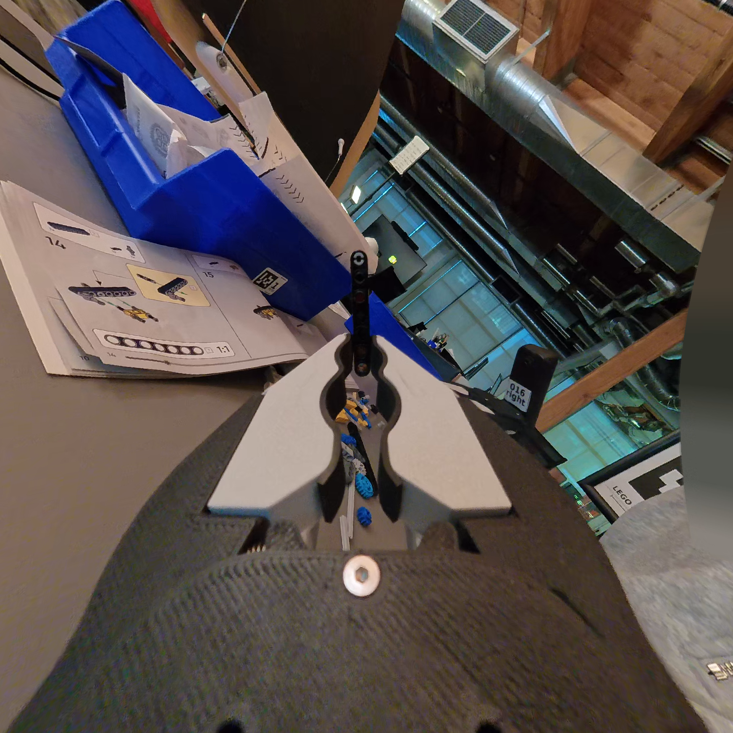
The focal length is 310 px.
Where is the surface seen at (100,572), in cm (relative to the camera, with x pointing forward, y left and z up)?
(9.7, 8.4, -6.5)

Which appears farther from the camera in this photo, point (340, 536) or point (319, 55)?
point (319, 55)

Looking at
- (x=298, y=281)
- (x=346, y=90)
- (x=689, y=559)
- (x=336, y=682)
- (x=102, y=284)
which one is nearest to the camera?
(x=336, y=682)

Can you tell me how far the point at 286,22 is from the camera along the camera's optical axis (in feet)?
1.18

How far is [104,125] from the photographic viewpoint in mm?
226

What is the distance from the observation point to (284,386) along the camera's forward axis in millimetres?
98

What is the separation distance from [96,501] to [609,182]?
3254 mm

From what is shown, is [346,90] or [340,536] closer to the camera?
[340,536]

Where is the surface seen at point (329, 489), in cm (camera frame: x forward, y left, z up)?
(7.1, 0.8, -2.8)

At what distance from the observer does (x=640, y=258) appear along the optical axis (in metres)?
2.56

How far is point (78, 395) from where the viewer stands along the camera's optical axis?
4.98 inches

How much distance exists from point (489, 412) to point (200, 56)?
48.4cm

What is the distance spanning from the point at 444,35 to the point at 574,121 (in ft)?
4.49

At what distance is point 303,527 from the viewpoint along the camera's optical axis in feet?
0.23

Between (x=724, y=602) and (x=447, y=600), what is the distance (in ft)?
0.99

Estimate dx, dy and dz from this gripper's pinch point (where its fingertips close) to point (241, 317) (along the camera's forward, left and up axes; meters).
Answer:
(0.090, 0.098, 0.024)

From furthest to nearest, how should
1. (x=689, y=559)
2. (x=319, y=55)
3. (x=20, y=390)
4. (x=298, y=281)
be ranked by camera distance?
(x=319, y=55)
(x=298, y=281)
(x=689, y=559)
(x=20, y=390)

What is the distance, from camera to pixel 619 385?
456.4 centimetres

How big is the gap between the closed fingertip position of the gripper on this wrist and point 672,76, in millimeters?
3809

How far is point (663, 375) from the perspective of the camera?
135.22 inches

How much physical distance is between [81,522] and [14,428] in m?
0.04

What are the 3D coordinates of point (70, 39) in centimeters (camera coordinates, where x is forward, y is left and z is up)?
(25.8, 24.8, 27.5)

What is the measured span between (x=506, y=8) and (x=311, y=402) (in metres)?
4.79

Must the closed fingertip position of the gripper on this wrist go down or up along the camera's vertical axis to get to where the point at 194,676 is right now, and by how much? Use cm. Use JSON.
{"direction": "down", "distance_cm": 5.5}

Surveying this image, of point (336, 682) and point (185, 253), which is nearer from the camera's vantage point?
point (336, 682)

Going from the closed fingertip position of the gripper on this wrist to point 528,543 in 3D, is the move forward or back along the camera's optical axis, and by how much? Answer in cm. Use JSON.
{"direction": "back", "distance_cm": 9.4}

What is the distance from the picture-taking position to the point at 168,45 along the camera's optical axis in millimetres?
1209
